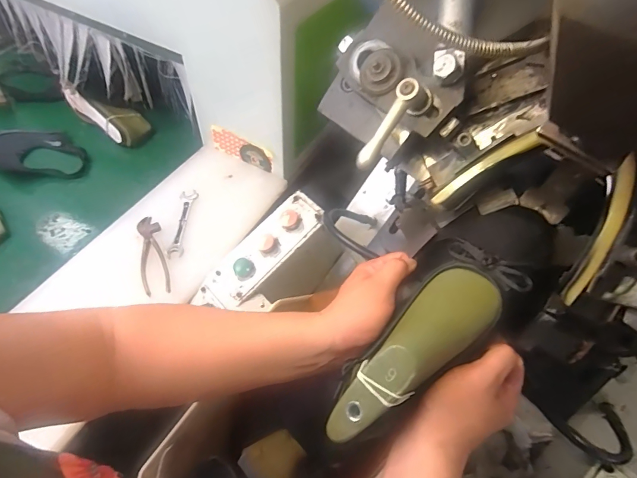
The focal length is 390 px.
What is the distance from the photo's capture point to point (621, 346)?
1.297 feet

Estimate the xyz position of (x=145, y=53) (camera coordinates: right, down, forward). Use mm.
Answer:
(-377, -404, 854)

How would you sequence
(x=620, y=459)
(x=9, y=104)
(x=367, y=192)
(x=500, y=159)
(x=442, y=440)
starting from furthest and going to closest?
1. (x=9, y=104)
2. (x=367, y=192)
3. (x=620, y=459)
4. (x=500, y=159)
5. (x=442, y=440)

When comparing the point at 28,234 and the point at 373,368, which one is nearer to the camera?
the point at 373,368

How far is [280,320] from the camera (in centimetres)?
38.0

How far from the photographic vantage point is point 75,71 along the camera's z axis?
37.48 inches

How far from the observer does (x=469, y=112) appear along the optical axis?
0.361m

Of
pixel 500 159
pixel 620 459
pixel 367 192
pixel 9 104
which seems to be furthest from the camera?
pixel 9 104

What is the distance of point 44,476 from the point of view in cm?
23.9

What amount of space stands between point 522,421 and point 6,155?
1.254 meters

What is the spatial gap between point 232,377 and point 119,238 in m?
0.542

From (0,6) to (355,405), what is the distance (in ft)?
4.454

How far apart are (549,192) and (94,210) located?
92.8cm

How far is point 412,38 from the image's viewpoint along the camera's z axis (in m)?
0.363

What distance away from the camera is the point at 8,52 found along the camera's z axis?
117.6 cm

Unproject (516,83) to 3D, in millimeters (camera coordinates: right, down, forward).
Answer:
(174, -136, 344)

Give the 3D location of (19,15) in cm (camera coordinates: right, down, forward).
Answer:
(-76.3, -57.0, 100.0)

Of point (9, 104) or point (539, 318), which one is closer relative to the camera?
point (539, 318)

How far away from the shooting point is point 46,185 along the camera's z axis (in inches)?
36.99

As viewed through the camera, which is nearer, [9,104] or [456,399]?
[456,399]

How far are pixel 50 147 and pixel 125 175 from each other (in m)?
0.193

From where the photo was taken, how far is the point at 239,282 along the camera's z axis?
69.3 centimetres

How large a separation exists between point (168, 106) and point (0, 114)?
0.483 m
